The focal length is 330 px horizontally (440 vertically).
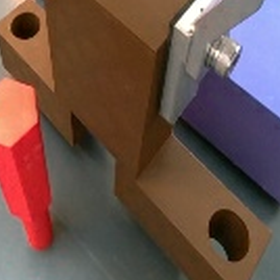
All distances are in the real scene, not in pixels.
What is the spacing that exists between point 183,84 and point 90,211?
0.103m

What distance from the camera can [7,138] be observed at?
0.105 m

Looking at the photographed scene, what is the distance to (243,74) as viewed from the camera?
19.1cm

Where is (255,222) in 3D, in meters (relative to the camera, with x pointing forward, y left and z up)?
(0.168, -0.056, -0.030)

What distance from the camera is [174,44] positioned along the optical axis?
11.4cm

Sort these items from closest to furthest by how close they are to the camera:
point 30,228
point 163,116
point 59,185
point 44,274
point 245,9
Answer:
point 245,9 < point 163,116 < point 30,228 < point 44,274 < point 59,185

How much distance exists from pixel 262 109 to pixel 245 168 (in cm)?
4.3

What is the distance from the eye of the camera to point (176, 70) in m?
0.120

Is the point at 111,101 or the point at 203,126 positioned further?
the point at 203,126

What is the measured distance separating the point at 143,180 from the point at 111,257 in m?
0.048

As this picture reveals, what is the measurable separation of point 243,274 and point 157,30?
0.096 meters

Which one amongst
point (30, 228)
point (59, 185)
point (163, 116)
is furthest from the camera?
point (59, 185)

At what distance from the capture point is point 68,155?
217 millimetres

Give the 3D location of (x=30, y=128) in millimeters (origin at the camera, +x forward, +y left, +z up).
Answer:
(108, 38, 3)

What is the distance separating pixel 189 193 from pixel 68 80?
0.075m

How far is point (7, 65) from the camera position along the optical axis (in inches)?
8.77

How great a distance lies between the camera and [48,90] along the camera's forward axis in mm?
190

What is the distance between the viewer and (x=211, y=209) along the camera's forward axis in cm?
16.9

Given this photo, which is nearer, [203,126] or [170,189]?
[170,189]

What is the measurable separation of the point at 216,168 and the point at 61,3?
140 millimetres

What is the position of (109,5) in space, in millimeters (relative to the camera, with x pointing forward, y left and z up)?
(116, 11, 37)

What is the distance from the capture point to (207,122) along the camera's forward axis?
0.220 metres
